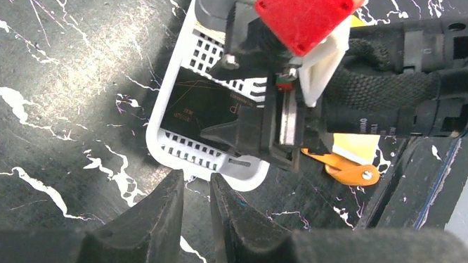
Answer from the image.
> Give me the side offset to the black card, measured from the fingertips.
0.006 metres to the right
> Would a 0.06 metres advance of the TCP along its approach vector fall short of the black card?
Yes
